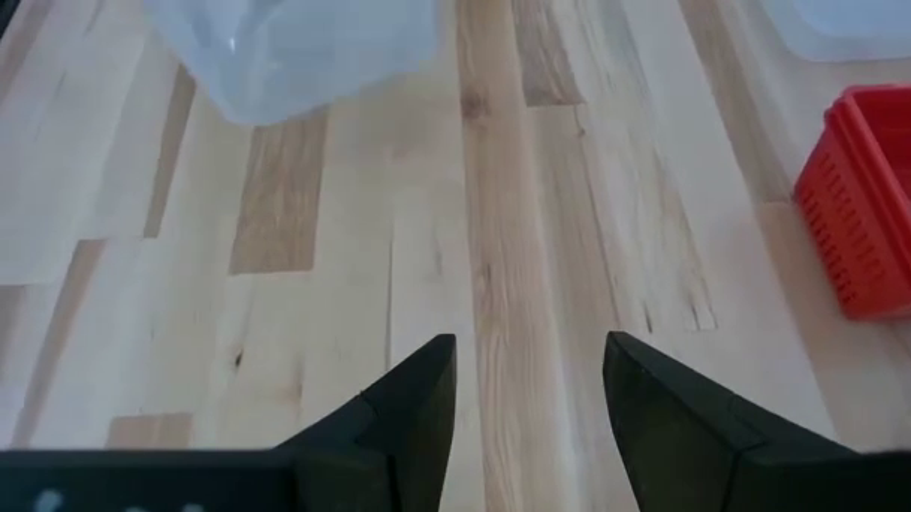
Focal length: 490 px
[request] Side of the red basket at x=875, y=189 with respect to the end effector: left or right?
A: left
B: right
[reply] B
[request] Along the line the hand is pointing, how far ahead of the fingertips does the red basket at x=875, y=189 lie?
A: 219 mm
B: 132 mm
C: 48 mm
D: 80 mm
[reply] B
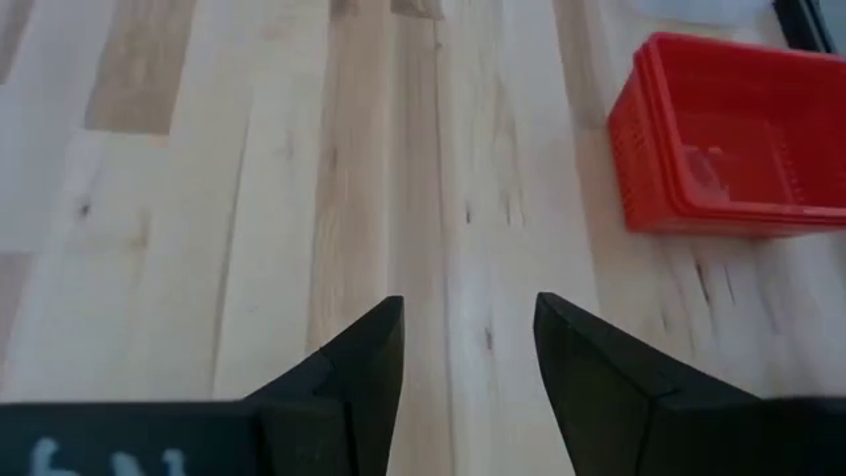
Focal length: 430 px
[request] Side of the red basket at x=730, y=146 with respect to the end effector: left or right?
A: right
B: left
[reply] A
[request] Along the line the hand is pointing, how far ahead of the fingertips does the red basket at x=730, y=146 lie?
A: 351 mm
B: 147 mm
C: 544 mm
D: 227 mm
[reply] D
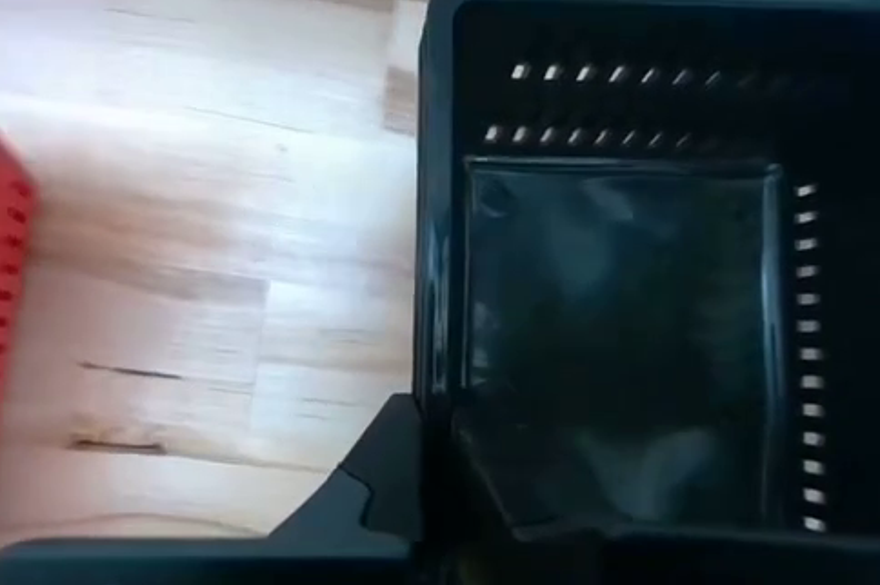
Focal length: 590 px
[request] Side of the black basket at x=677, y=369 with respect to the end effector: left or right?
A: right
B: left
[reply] A
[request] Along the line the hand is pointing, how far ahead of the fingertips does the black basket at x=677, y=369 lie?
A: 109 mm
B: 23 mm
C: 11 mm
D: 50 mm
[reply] D
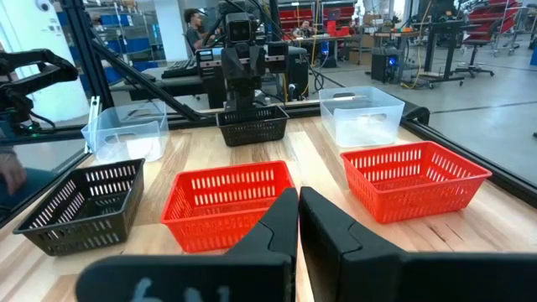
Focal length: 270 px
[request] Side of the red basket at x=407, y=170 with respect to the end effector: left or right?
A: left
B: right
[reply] B
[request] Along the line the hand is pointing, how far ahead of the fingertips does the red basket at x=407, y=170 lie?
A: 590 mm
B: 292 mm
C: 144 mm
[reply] B
